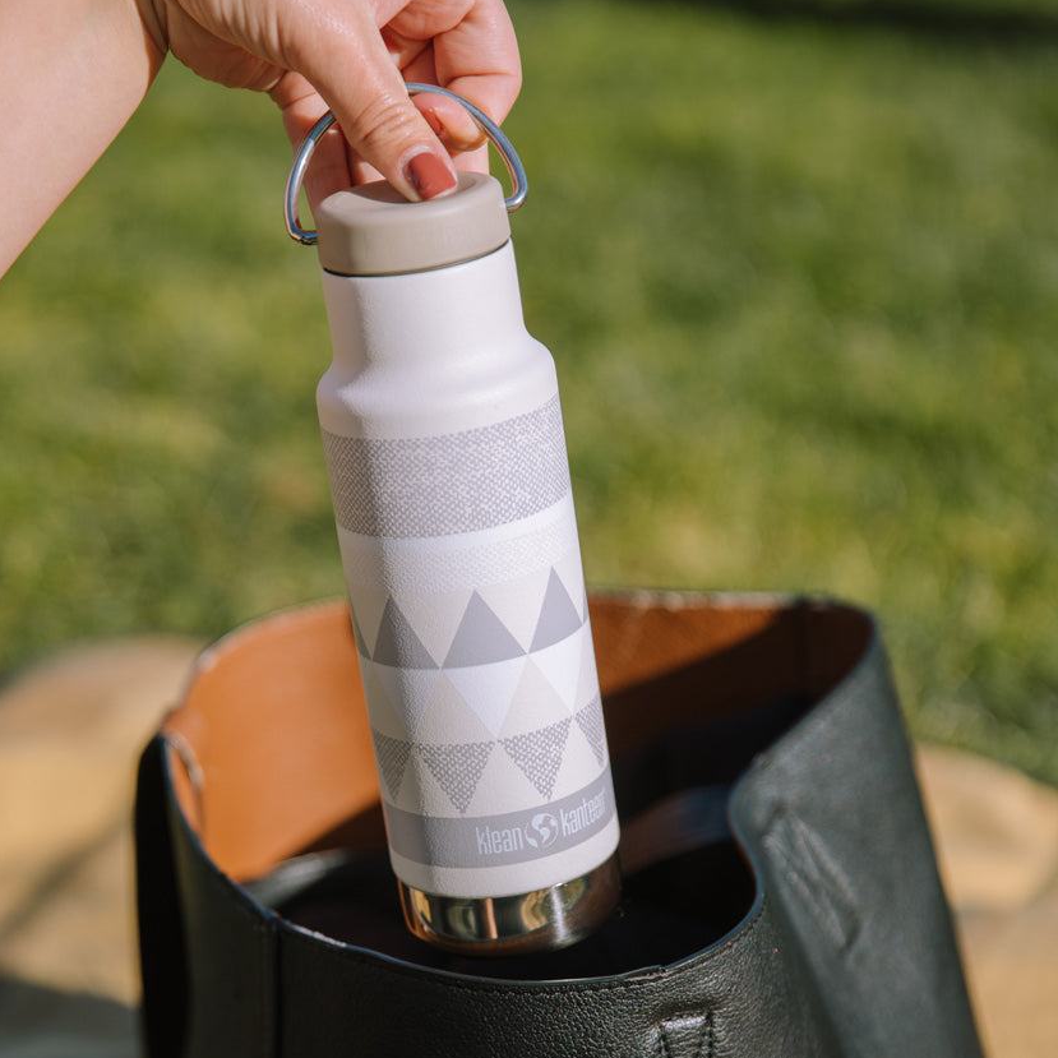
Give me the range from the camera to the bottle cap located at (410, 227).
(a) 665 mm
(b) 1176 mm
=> a
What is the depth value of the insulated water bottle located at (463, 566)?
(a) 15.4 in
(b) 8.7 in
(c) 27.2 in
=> c
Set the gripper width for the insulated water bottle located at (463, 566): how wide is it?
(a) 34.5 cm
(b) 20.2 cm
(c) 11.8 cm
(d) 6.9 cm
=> d
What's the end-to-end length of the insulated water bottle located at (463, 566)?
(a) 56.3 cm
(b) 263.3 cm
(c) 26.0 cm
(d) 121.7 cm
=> c
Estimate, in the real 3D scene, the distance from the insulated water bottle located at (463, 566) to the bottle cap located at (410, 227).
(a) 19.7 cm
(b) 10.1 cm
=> b
